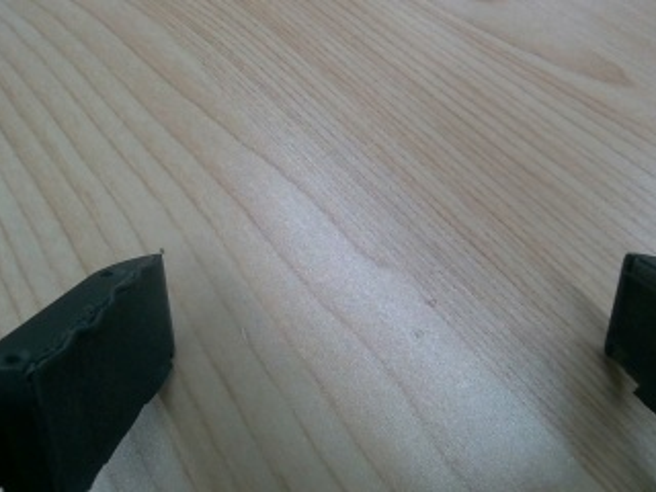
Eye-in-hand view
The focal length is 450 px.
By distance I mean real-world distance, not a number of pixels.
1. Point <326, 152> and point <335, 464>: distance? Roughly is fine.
About 74 millimetres.
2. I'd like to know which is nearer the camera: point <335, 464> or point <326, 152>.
Point <335, 464>.
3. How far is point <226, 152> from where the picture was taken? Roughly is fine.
About 119 millimetres.
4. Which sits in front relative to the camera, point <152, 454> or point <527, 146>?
Point <152, 454>.
